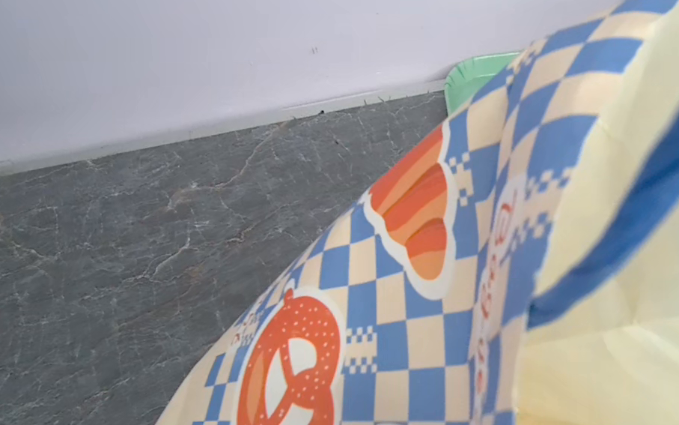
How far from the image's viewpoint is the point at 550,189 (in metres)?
0.082

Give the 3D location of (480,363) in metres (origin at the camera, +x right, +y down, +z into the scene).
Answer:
(0.024, 0.023, 0.080)

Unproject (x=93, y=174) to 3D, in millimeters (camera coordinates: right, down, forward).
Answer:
(-230, -31, 570)

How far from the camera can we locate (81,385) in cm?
43.4

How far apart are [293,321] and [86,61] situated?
18.33 inches

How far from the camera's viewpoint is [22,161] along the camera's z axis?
60.2 cm

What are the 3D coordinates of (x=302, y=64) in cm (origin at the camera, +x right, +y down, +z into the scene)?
(-3.1, -13.8, 55.2)

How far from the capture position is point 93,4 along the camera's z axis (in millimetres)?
508

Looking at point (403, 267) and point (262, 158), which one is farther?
point (262, 158)

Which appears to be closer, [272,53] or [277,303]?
[277,303]

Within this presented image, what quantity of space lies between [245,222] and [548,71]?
41.0 cm

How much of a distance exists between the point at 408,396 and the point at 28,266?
1.595 feet

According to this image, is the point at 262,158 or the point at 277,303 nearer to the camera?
the point at 277,303

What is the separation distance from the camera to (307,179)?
504mm

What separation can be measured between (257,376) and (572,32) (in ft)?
0.410

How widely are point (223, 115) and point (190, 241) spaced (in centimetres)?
14.9

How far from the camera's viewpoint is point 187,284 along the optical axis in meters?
0.467

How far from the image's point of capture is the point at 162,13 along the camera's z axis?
0.512 meters

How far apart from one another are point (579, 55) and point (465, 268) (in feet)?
0.163

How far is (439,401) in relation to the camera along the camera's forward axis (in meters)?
0.111

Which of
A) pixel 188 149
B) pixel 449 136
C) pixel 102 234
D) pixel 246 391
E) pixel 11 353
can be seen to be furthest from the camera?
pixel 188 149

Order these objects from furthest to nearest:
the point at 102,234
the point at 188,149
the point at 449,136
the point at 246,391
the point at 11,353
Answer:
the point at 188,149 → the point at 102,234 → the point at 11,353 → the point at 246,391 → the point at 449,136

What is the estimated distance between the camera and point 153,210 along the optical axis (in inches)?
20.64
